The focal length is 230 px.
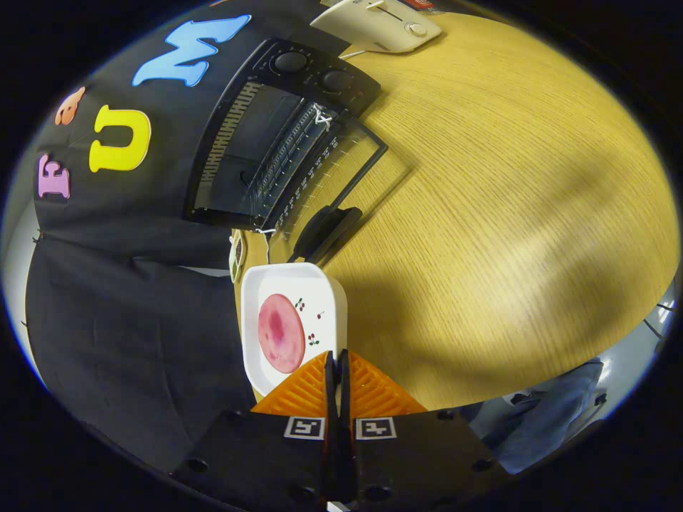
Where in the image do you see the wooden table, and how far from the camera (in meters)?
(508, 214), 0.136 meters

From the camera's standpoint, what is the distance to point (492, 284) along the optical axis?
14.3 centimetres

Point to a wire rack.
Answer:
(288, 161)

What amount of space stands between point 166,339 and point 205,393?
0.772 feet

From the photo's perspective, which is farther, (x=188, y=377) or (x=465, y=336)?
(x=188, y=377)

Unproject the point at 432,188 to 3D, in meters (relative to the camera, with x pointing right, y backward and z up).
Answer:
(0.082, -0.190, 0.071)

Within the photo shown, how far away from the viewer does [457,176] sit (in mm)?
170

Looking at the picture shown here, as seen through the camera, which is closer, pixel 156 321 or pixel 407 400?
pixel 407 400

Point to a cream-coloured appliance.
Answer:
[379,24]

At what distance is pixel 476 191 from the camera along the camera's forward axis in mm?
157

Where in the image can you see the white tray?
(322, 291)

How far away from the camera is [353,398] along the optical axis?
0.085 metres

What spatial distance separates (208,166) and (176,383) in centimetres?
70.9

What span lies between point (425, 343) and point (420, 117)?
0.873 ft

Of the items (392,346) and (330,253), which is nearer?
(392,346)

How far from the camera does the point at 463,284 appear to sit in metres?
0.162

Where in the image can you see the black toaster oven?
(252, 143)

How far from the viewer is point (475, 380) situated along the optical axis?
13.5 cm

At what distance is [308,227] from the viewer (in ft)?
0.803

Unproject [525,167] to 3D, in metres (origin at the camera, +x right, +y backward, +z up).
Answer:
(0.143, -0.121, 0.081)

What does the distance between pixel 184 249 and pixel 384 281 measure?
40.56 inches

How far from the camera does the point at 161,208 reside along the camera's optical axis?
2.242 ft

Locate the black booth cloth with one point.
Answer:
(116,321)
